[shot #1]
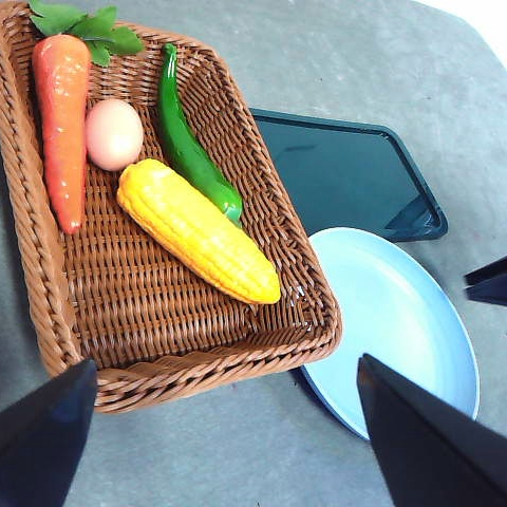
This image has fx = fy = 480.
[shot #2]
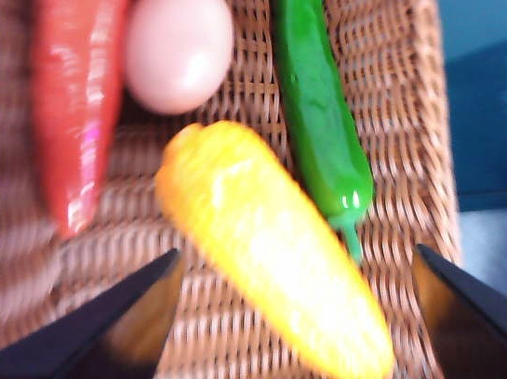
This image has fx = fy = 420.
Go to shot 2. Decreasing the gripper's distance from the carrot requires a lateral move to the left.
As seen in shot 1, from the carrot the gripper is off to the right.
